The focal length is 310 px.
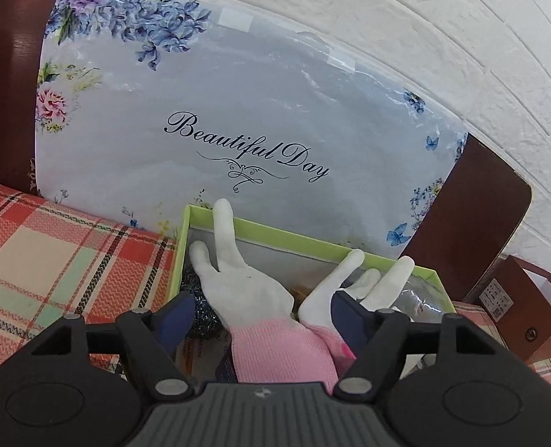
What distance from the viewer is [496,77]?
292 mm

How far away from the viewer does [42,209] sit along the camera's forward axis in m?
0.28

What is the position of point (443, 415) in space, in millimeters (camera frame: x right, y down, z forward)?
(34, 38, 46)

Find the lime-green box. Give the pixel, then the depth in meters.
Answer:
(288, 236), 0.269 meters

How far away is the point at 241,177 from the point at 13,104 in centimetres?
28.2

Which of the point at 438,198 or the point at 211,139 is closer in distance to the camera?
the point at 211,139

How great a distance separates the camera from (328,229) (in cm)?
36.4

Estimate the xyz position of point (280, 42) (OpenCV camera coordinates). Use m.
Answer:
(0.006, -0.164, 0.248)

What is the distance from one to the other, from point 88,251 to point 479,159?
46.7 cm

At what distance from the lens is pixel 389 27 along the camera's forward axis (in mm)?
262

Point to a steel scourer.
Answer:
(202,314)

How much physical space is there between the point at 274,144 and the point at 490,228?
35.6 cm

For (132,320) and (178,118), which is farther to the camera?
(178,118)

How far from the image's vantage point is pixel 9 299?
0.19 meters

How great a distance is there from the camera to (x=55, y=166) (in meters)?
0.28

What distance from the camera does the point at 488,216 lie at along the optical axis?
38.5 cm

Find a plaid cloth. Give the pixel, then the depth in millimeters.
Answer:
(37,264), 228 millimeters

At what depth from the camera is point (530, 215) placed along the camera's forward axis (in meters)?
0.42

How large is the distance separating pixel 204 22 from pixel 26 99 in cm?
21.1

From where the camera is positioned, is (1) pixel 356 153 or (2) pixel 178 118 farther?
(1) pixel 356 153

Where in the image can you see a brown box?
(535,314)
